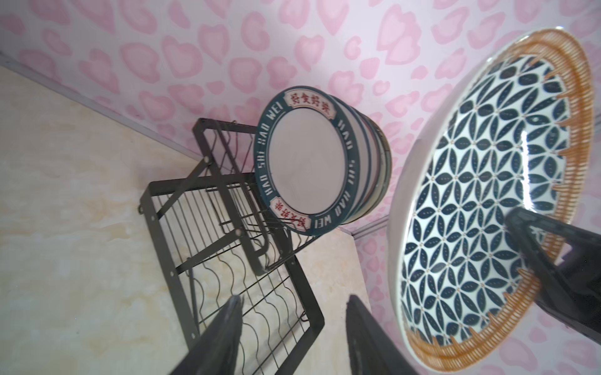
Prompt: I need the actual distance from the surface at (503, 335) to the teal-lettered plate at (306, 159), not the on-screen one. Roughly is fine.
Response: 0.25 metres.

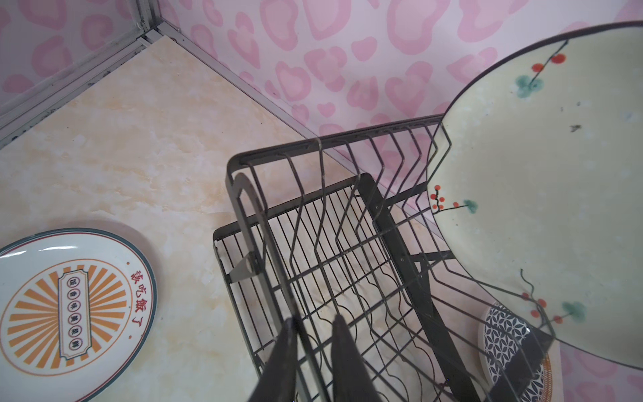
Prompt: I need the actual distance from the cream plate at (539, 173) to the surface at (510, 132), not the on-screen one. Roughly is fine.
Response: 0.03 metres.

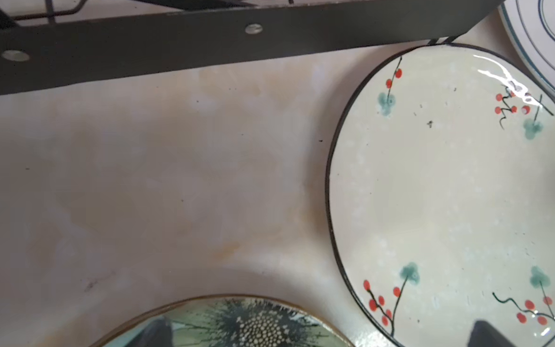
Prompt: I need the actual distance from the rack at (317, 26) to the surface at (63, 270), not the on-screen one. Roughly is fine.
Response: 0.18 metres.

